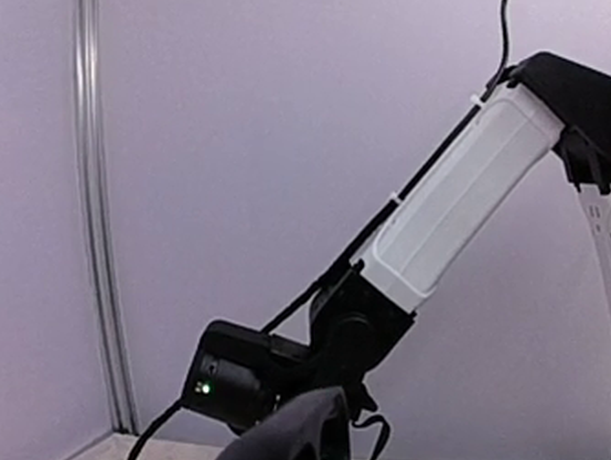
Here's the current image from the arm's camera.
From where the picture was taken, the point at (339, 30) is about eighty centimetres away.
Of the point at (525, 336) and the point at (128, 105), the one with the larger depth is the point at (128, 105).
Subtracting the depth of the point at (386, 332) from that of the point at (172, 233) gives forty-eight centimetres.
